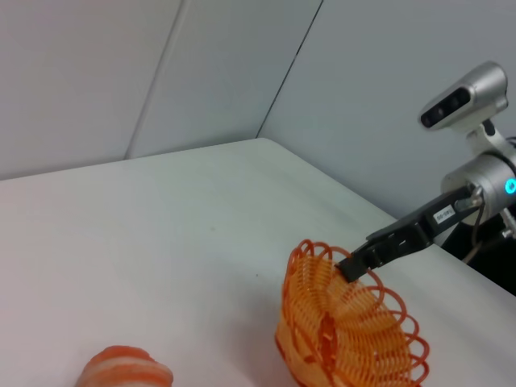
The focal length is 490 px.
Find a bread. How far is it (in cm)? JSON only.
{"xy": [125, 367], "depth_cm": 28.1}
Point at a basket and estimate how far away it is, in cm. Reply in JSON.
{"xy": [347, 326], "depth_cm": 43.3}
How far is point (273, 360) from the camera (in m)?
0.414
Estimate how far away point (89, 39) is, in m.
0.454
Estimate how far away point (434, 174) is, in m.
0.817
